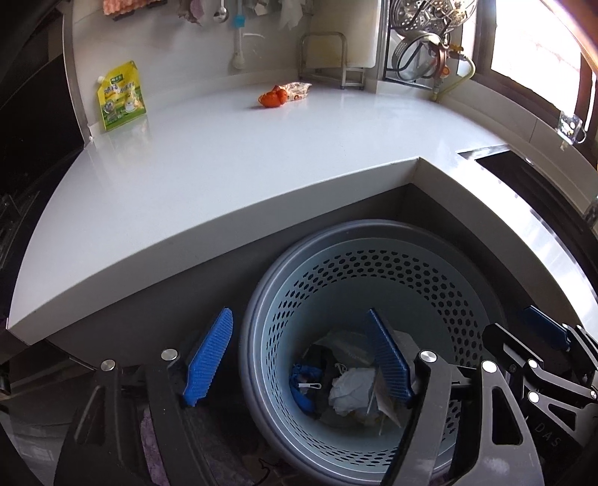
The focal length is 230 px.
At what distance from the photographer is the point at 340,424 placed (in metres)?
0.281

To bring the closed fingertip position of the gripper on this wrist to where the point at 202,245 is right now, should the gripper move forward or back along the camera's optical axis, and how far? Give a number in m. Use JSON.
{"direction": "forward", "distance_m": 0.025}

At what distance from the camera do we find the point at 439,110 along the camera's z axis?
1.521 feet

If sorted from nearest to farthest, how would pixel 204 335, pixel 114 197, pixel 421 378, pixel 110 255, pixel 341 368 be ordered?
pixel 421 378 → pixel 204 335 → pixel 110 255 → pixel 114 197 → pixel 341 368

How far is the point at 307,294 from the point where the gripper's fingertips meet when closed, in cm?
14.3

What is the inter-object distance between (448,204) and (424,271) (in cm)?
9.1

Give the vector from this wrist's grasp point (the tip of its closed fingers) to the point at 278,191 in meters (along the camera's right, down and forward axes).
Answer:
(-0.015, -0.078, 0.035)

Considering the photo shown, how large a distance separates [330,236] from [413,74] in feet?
2.073

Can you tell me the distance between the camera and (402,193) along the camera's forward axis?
0.869 feet

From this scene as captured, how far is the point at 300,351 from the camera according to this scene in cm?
33.6

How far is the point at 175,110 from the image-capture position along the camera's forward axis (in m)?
0.386

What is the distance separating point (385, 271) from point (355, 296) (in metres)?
0.063

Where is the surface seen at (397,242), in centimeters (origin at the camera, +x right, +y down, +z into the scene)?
(11.5, -1.0, 25.2)

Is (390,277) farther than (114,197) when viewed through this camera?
Yes

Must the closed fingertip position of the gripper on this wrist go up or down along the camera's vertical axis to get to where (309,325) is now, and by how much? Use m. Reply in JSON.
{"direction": "down", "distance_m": 0.076}

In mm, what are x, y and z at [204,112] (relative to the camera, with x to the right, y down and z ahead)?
(-172, -251, 338)

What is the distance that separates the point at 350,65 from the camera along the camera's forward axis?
421 mm

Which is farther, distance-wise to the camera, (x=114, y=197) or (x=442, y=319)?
(x=442, y=319)

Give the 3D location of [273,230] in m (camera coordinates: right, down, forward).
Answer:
(-0.021, -0.016, 0.185)

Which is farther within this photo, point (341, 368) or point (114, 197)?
point (341, 368)

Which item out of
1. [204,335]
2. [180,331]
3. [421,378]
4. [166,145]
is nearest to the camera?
[421,378]

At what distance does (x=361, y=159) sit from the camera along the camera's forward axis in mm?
204

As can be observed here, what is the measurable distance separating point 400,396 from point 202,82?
0.737 meters

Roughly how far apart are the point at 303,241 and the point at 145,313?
6.51 inches

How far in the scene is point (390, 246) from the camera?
0.848 feet

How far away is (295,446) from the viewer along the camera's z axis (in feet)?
0.362

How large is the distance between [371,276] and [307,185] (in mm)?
180
